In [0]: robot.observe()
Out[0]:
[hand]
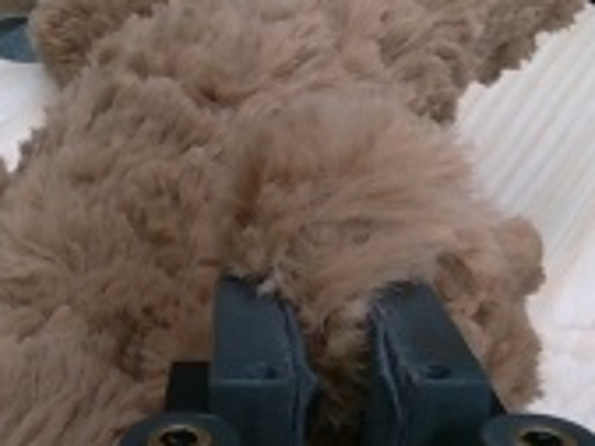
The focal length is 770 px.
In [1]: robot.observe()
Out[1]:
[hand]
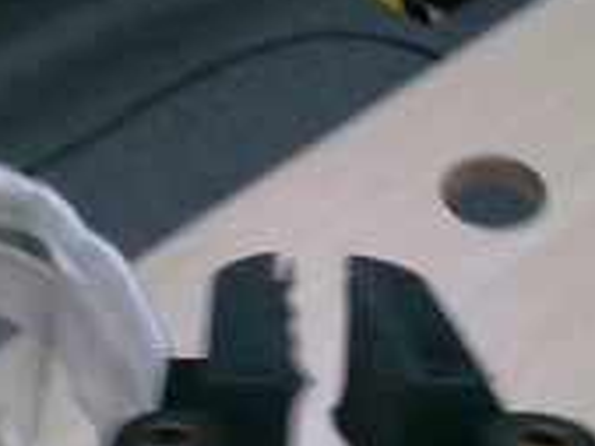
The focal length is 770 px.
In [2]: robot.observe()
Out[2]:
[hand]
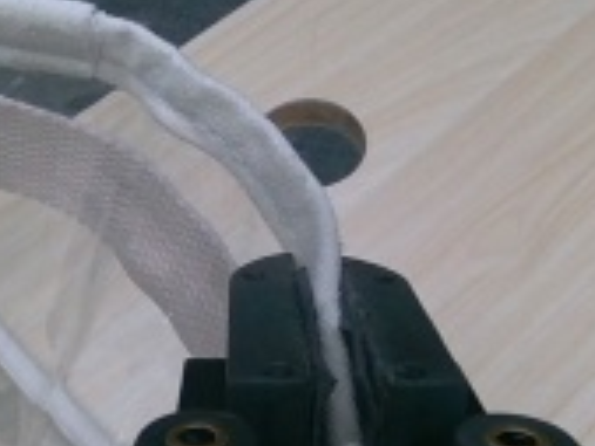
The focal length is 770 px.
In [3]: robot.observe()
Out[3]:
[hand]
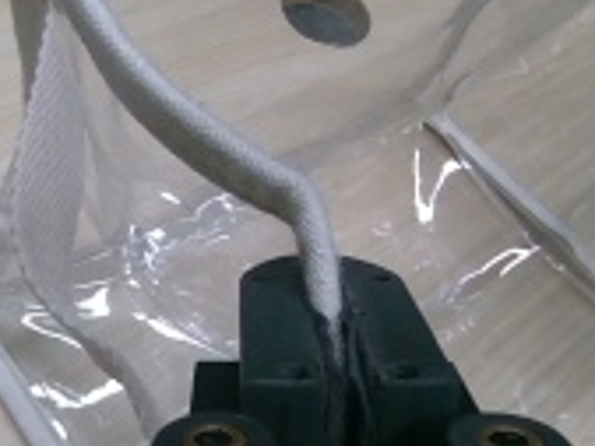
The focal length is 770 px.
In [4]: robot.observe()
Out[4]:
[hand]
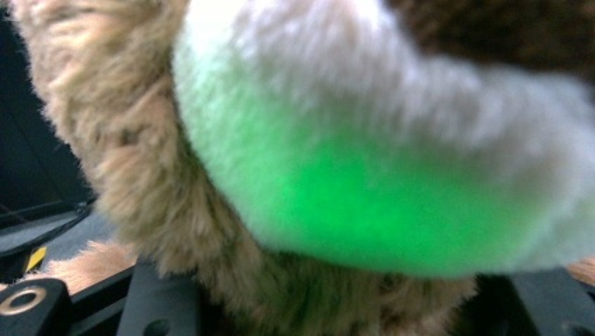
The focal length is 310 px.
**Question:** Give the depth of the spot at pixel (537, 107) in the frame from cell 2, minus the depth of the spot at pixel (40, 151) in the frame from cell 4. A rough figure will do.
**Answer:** -94 cm

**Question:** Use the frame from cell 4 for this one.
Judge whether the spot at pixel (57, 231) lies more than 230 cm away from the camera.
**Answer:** no

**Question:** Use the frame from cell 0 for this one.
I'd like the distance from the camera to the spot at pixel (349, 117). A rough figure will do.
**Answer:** approx. 12 cm

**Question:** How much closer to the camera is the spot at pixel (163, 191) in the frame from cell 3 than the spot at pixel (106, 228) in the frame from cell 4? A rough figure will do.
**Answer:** 108 cm

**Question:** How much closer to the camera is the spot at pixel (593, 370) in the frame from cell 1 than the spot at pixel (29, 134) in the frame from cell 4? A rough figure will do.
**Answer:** 93 cm

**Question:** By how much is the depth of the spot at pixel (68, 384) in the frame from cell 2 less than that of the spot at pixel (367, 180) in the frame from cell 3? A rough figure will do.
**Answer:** 8 cm

